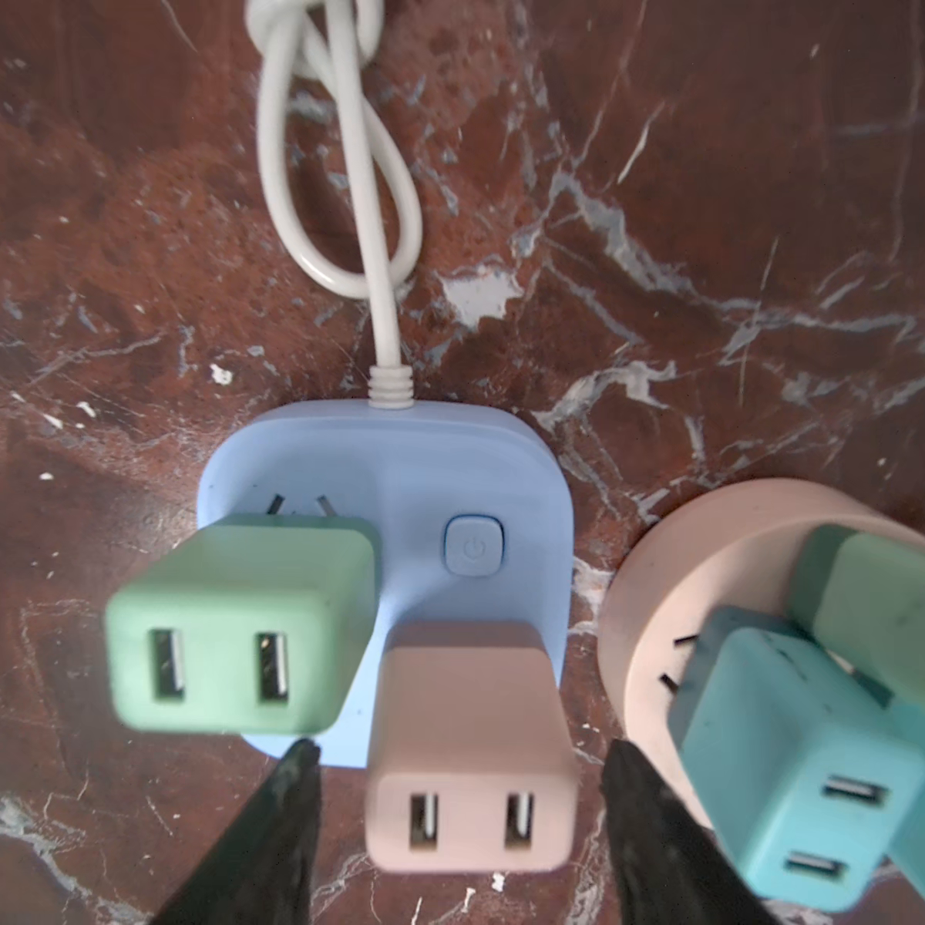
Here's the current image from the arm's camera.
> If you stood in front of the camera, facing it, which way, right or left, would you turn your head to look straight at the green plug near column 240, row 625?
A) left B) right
B)
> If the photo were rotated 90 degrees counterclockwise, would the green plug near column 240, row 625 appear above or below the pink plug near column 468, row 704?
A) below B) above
A)
